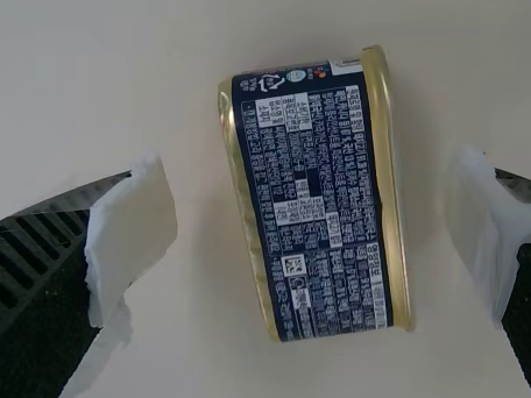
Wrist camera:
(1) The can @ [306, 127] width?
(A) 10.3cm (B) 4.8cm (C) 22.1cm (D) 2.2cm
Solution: B
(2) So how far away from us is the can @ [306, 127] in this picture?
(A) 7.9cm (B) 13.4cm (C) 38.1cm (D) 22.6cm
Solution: B
